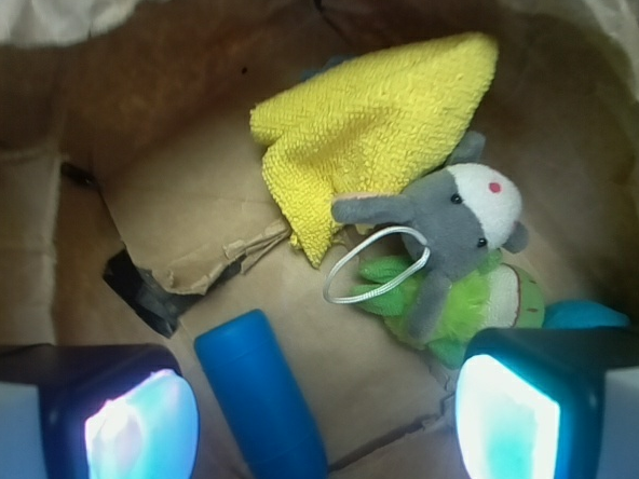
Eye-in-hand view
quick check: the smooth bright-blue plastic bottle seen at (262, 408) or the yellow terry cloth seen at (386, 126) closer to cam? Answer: The yellow terry cloth
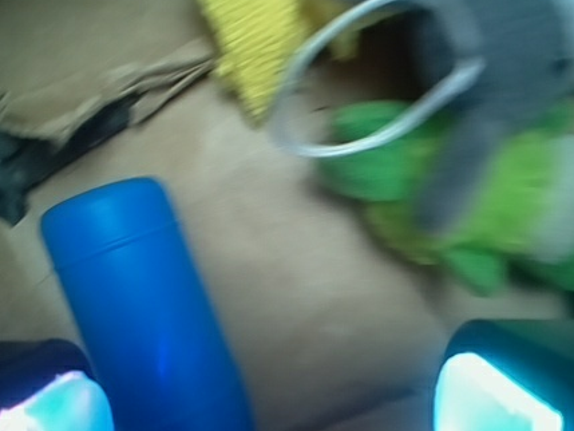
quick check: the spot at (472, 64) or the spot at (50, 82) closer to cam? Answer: The spot at (472, 64)
